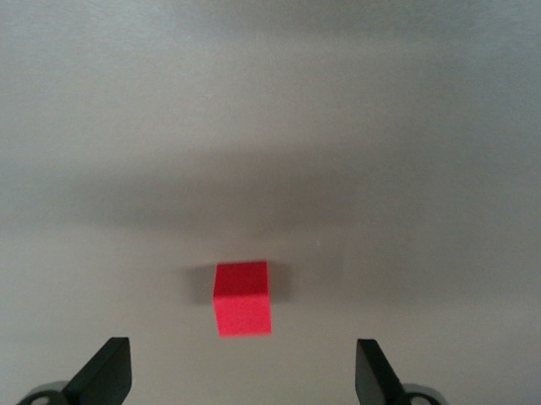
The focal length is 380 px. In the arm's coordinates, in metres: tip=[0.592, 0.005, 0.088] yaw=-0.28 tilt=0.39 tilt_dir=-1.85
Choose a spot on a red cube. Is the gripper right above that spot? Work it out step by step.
Red cube: at (242, 297)
Where the gripper would land: (251, 245)
Error right in the picture ≈ -0.005 m
Error up in the picture ≈ -0.017 m
Picture right, in the arm's axes = (cos(yaw), sin(yaw)) = (cos(-0.28), sin(-0.28)) = (0.961, -0.276)
Picture up, in the arm's axes = (-sin(yaw), cos(yaw)) = (0.276, 0.961)
Move = error right × picture right + error up × picture up = -0.005 × (0.961, -0.276) + (-0.017) × (0.276, 0.961) = (-0.009, -0.015) m
New position = tip + move = (0.592, 0.005) + (-0.009, -0.015) = (0.583, -0.010) m
Length of the move = √((-0.009)² + (-0.015)²) = 0.017 m
Lined up (within 0.02 m)? 0.017 < 0.02, so yes
